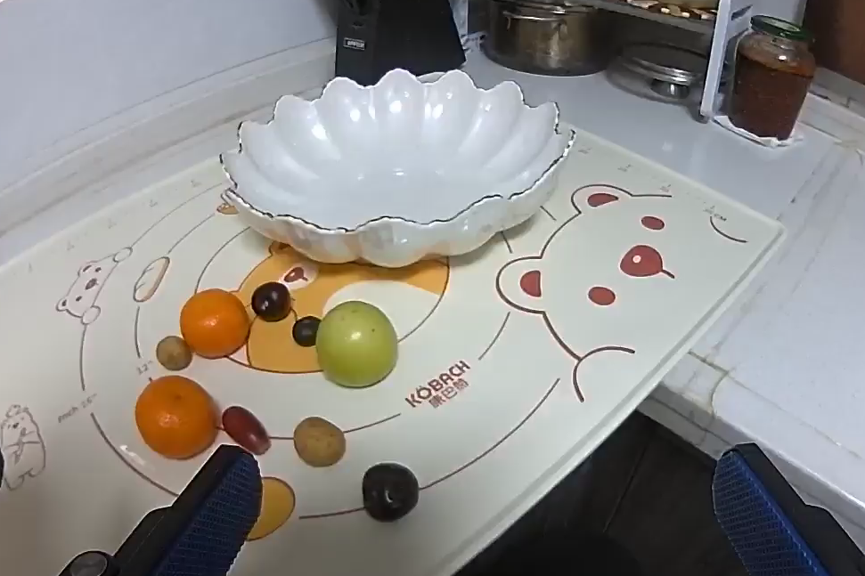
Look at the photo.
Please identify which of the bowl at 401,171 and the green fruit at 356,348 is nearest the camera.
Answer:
the green fruit
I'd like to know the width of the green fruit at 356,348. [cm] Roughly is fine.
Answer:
5 cm
